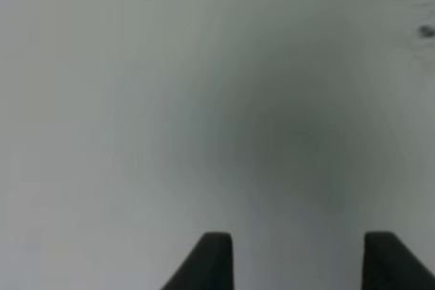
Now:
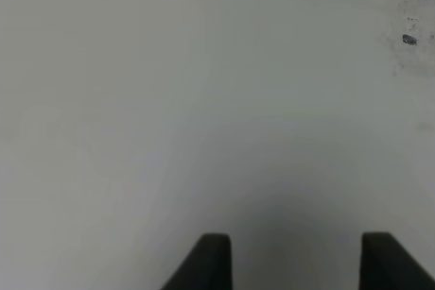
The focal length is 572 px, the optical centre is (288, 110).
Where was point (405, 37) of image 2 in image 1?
[423, 29]
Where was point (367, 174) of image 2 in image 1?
[409, 216]
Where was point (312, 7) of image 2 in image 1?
[310, 19]
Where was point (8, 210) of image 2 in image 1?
out of view
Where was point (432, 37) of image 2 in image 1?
out of view
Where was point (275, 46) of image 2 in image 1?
[280, 83]
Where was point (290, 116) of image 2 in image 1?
[314, 166]
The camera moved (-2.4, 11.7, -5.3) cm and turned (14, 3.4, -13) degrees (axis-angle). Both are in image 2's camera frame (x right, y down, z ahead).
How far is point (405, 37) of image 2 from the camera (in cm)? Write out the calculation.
In image 1: (423, 29)
Lens distortion: small
Without the rotation = (423, 29) rotated by (-14, -3.4, 13) degrees = (387, 197)
Disparity in y = 197 − 37 = 160 px
Pixels from centre = 197 − 110 = 87 px
Depth = (focal length × move down − pixels from centre × move ahead) / disparity = (572 × 11.7 − 87 × (-5.3)) / 160 = (6692.4 − (-461.1)) / 160 = 7153.5 / 160 = 44.7 cm
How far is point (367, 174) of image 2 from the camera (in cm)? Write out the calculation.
In image 1: (409, 216)
Lens distortion: small
Without the rotation = (409, 216) rotated by (-14, -3.4, 13) degrees = (337, 391)
Disparity in y = 391 − 174 = 217 px
Pixels from centre = 391 − 110 = 281 px
Depth = (focal length × move down − pixels from centre × move ahead) / disparity = (572 × 11.7 − 281 × (-5.3)) / 217 = (6692.4 − (-1489.3)) / 217 = 8181.7 / 217 = 37.7 cm
